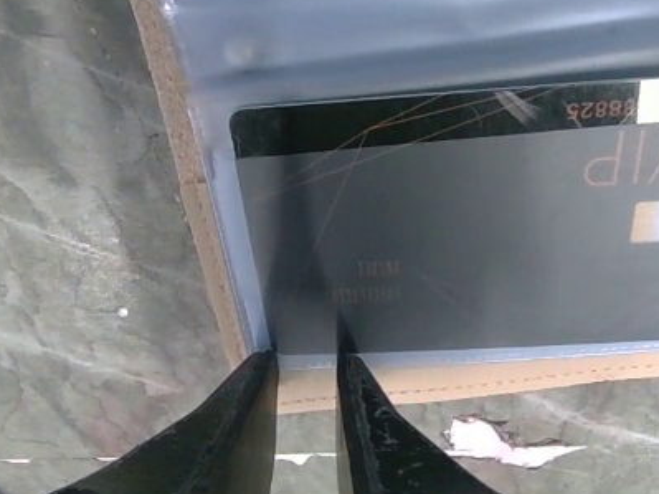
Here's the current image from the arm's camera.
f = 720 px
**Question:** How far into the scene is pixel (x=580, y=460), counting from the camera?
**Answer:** Approximately 171 mm.

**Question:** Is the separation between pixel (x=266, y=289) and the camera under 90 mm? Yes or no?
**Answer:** No

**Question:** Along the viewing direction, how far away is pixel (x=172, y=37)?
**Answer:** About 118 mm.

